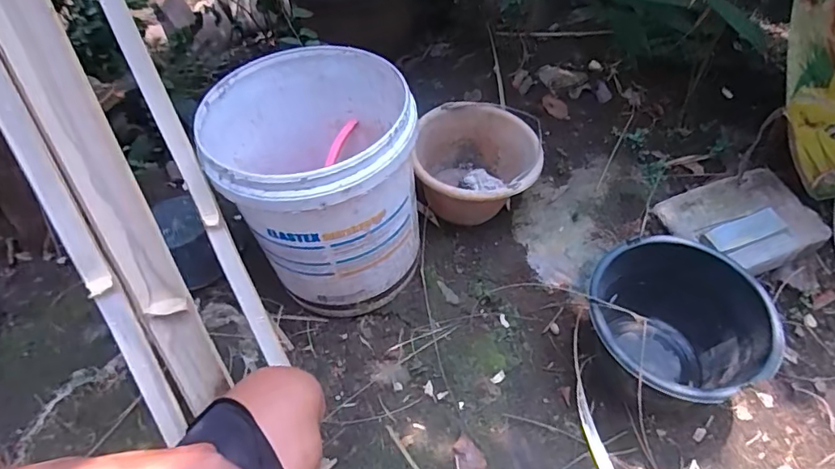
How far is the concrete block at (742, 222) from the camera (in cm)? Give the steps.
Edge pixels: (652, 210), (831, 234)
Real span ≈ 36.6 cm
Apparent span = sqrt((831 - 652)^2 + (234 - 210)^2) = 181 px
Focal length ≈ 520 px
Distance = focal length * real span / apparent span = 520 * 36.6 / 181 = 105.1 cm
